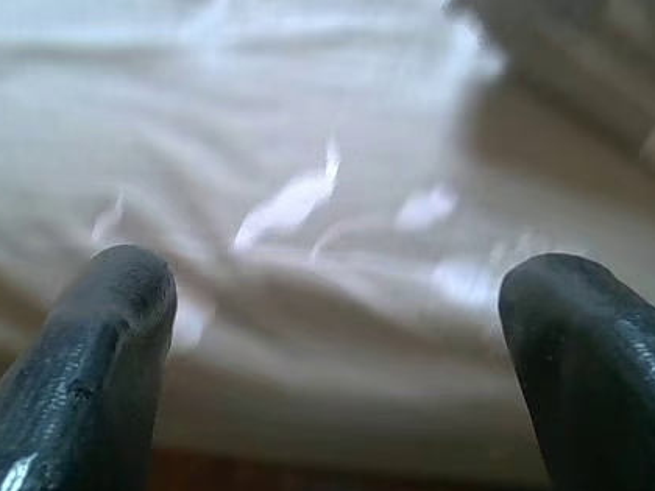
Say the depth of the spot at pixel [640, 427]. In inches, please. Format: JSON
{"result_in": 2.6}

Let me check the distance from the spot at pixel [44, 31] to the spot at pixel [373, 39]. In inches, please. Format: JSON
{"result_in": 6.8}

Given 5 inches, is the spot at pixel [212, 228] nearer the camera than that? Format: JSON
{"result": false}

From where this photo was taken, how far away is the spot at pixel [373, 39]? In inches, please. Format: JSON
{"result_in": 12.9}

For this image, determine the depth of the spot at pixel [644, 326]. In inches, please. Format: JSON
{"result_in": 2.9}

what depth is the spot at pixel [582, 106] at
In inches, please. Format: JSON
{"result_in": 12.2}

